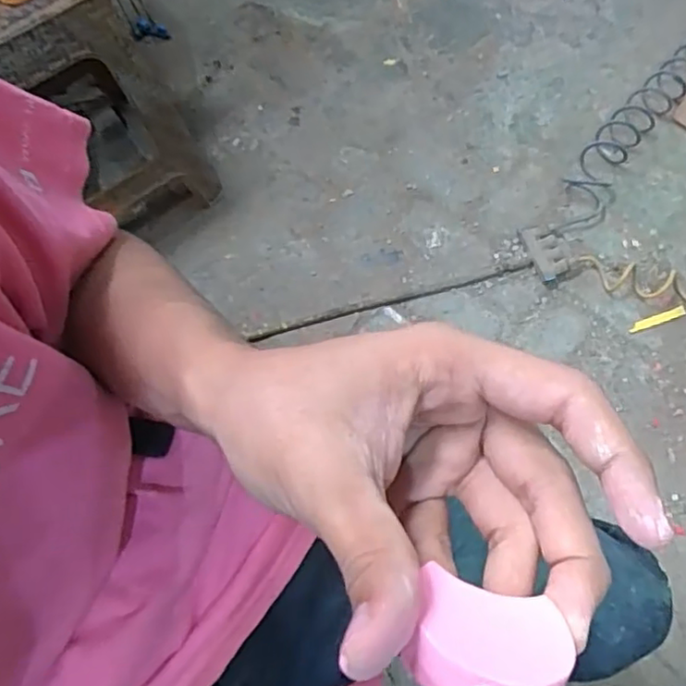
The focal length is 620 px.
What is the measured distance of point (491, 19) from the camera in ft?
4.68

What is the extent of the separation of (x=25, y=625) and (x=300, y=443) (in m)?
0.21

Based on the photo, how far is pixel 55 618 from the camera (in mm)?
324

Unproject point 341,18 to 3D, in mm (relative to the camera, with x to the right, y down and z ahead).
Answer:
(-1, -781, 1491)

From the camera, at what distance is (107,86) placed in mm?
1419

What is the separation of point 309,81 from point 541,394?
55.73 inches

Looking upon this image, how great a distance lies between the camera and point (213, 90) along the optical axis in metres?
1.43

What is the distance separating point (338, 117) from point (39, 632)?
1.24m

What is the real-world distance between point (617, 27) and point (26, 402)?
5.224 feet

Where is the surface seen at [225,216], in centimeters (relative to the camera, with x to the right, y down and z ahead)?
(-24.5, -26.5, 132.0)

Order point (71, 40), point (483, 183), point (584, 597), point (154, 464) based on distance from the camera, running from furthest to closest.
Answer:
point (483, 183), point (71, 40), point (154, 464), point (584, 597)

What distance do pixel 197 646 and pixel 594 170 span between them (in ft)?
3.83

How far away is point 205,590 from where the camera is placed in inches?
15.97

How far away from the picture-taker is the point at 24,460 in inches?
11.20

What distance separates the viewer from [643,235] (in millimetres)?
1192

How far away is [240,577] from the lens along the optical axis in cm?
41.2

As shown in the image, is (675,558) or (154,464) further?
(675,558)

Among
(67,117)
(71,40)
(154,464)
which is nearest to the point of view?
(67,117)

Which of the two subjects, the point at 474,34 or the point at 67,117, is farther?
the point at 474,34

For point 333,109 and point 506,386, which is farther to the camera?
point 333,109

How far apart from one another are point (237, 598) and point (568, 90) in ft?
4.29

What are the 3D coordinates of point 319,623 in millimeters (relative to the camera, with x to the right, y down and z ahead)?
(-15, 186, 417)

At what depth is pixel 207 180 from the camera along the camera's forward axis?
48.47 inches
